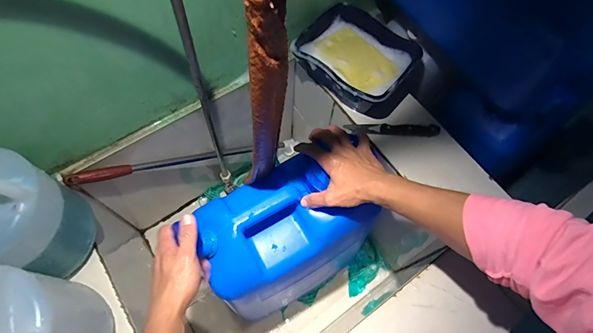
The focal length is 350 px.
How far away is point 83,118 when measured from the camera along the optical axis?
1.843 feet

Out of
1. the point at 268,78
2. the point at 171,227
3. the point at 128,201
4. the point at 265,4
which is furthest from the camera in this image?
the point at 128,201

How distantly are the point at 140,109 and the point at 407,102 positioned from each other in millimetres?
492

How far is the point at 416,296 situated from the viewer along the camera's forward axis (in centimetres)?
54.6

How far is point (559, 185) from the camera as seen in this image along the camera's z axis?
2.806 feet

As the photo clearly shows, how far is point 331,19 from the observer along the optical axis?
703mm

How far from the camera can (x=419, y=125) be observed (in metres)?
0.674

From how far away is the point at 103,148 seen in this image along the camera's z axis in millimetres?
627

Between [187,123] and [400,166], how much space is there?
0.417 metres

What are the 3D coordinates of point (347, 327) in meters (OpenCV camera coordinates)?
(0.124, 0.391, 0.859)

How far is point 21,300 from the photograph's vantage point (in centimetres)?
35.8

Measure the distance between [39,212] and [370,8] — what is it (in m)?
0.694

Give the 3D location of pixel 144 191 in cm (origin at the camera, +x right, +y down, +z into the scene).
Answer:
(-41.1, 6.7, 95.8)

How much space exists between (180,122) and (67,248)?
28.7cm

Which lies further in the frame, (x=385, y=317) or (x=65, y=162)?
(x=65, y=162)

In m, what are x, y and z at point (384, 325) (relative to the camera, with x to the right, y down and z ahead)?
(0.132, 0.239, 0.531)

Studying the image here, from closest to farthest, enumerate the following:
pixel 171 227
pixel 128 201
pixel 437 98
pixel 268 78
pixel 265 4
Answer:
pixel 265 4 < pixel 268 78 < pixel 171 227 < pixel 437 98 < pixel 128 201

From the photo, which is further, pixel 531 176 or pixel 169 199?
pixel 169 199

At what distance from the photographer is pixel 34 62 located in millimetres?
440

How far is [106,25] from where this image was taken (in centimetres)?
46.0

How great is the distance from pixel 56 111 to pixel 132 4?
204 millimetres

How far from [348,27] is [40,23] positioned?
50.8cm

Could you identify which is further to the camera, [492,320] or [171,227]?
[492,320]
